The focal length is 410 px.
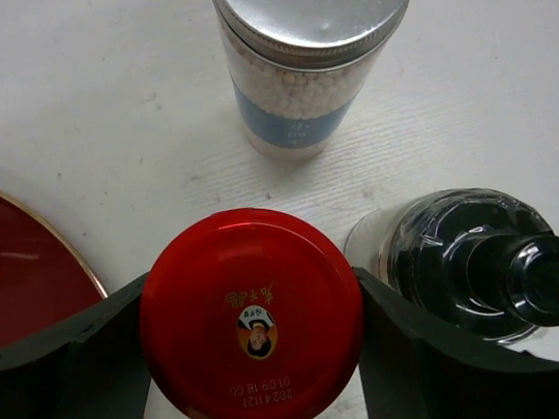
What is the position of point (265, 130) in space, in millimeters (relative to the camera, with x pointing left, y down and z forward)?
(7, -37, 194)

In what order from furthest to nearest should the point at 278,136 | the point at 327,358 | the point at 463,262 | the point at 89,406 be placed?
1. the point at 278,136
2. the point at 463,262
3. the point at 327,358
4. the point at 89,406

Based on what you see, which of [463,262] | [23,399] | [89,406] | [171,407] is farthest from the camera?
[171,407]

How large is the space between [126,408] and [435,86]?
248 mm

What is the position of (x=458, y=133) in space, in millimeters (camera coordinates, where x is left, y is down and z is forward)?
(-112, -47, 260)

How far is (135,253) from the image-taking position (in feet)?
0.816

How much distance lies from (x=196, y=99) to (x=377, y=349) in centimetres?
19.8

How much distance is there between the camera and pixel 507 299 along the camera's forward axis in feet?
0.377

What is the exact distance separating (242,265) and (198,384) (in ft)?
0.112

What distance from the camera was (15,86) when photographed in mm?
257

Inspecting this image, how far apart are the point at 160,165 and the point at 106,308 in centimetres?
16.2

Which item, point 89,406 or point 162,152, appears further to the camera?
point 162,152

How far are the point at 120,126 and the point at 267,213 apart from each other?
0.176 metres

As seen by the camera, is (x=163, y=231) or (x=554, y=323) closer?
(x=554, y=323)

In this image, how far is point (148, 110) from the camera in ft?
0.843

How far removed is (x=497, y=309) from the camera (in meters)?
0.126

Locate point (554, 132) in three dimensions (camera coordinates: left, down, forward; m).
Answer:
(-0.174, -0.048, 0.262)

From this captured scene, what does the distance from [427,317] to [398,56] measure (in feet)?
0.696

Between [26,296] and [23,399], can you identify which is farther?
[26,296]

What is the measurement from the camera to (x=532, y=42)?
267 millimetres

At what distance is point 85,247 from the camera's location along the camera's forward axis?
0.815 feet

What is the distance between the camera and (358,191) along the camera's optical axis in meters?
0.255

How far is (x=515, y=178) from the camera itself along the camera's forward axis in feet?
0.847
